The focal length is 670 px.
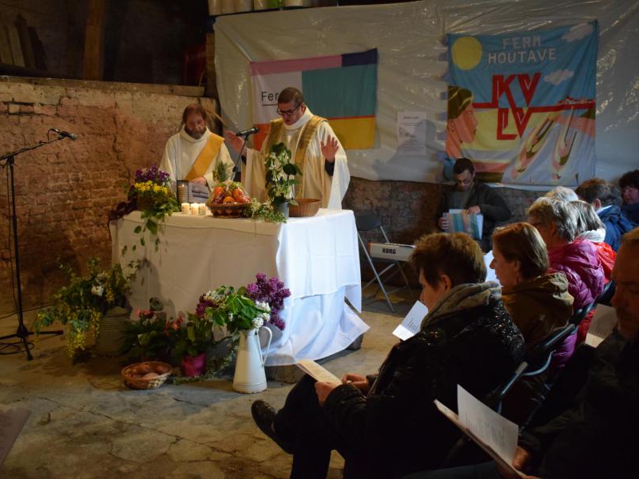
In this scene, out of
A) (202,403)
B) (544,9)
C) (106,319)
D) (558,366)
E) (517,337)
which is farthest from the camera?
(544,9)

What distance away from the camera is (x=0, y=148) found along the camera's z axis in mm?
5318

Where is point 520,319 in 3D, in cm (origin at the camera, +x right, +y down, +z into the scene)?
(72, 29, 240)

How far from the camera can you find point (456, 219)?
17.7ft

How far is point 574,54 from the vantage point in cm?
516

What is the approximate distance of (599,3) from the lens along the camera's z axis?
5.02 meters

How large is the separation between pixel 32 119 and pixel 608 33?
15.1ft

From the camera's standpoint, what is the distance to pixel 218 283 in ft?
13.6

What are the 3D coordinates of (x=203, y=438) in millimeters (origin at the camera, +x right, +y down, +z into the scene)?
(-564, 967, 3239)

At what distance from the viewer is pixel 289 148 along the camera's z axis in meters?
5.06

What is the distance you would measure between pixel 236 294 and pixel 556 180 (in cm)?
301

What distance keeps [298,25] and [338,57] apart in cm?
57

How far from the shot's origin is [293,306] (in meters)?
4.01

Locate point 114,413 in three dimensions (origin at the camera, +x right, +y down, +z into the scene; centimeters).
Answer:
(-109, 92, 354)

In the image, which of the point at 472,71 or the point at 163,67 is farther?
the point at 163,67

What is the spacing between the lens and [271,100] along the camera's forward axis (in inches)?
271

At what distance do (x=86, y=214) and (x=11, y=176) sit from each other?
4.32 ft

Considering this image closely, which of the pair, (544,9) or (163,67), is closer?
(544,9)

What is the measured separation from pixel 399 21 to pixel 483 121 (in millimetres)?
1214

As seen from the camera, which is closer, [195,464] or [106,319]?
[195,464]

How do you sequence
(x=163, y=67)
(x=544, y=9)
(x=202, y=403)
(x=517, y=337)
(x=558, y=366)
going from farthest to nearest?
1. (x=163, y=67)
2. (x=544, y=9)
3. (x=202, y=403)
4. (x=558, y=366)
5. (x=517, y=337)

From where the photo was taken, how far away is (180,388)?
12.8ft

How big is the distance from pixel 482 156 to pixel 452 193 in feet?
1.34
